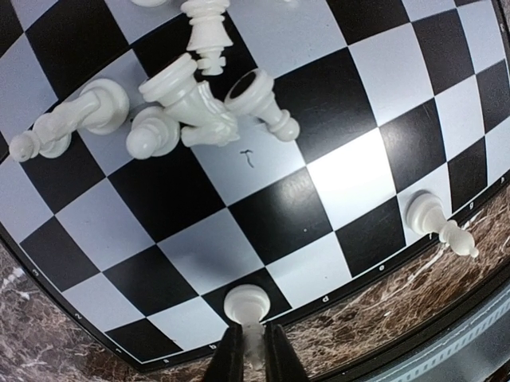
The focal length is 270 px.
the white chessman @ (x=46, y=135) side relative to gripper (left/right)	left
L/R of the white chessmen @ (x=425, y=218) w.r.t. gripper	right
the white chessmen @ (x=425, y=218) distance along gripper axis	2.4 centimeters
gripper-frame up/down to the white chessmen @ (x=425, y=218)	up: 3.6 centimeters
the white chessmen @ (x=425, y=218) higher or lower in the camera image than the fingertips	higher
